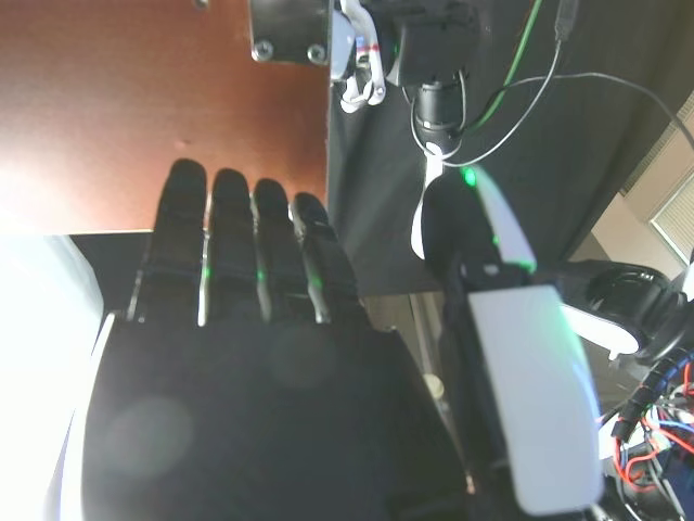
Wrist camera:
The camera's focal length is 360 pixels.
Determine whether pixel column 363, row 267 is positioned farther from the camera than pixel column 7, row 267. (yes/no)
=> yes
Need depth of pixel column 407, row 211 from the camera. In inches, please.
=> 37.7 inches
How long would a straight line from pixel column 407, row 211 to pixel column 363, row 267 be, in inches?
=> 8.9 inches
